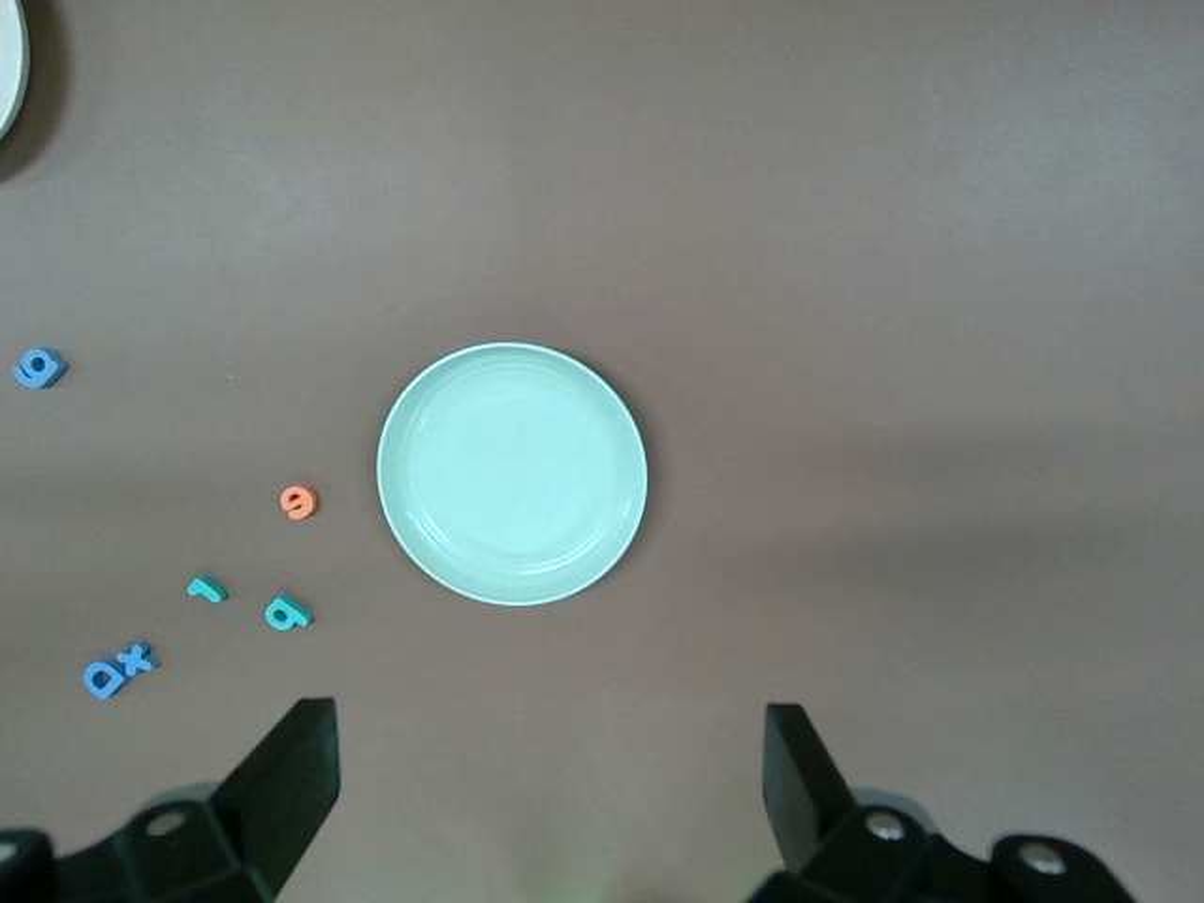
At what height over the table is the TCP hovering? 39.4 cm.
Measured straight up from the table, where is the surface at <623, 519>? 1.9 cm.
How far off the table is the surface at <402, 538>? 2.6 cm.
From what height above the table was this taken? 54.0 cm.
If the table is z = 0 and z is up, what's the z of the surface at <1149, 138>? 0.0 cm.
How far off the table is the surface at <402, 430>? 1.8 cm.
